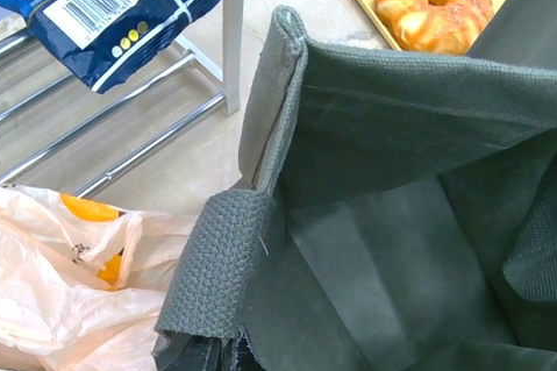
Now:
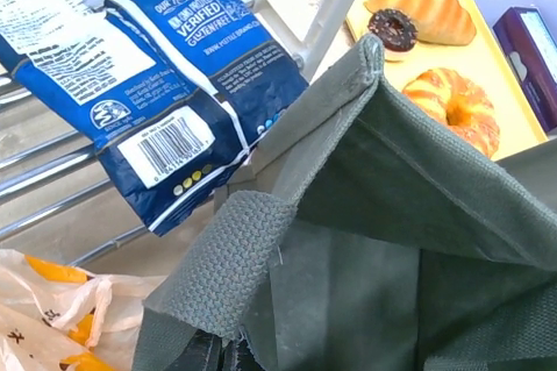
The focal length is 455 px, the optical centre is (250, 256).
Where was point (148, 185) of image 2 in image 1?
[81, 45]
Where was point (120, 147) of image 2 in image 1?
[45, 11]
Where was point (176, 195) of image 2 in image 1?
[115, 57]
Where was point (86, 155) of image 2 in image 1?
[24, 37]
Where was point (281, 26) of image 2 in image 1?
out of view
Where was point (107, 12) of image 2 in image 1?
out of view
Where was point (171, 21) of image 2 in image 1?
out of view
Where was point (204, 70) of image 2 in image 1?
out of view
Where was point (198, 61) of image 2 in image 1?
out of view
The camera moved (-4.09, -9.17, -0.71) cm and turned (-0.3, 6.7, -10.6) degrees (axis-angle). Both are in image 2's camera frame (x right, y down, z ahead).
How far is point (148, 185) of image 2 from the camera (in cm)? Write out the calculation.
Same point in image 1: (81, 45)
Lens distortion: small
Without the rotation = (81, 45) rotated by (0.3, -6.7, 10.6) degrees = (62, -2)
Shift in y = -2 − 185 = -187 px
Pixels from centre = -2 − 256 = -258 px
Depth = (focal length × move down − pixels from centre × move ahead) ÷ shift = (455 × (-9.17) − (-258) × (-0.71)) ÷ (-187) = (-4172.35 − 183.18) ÷ (-187) = -4355.53 ÷ (-187) = 23.3 cm
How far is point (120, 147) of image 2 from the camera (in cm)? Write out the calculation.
Same point in image 1: (45, 11)
Lens distortion: small
Without the rotation = (45, 11) rotated by (0.3, -6.7, 10.6) degrees = (30, -47)
Shift in y = -47 − 147 = -194 px
Pixels from centre = -47 − 256 = -303 px
Depth = (focal length × move down − pixels from centre × move ahead) ÷ shift = (455 × (-9.17) − (-303) × (-0.71)) ÷ (-194) = (-4172.35 − 215.13) ÷ (-194) = -4387.48 ÷ (-194) = 22.6 cm
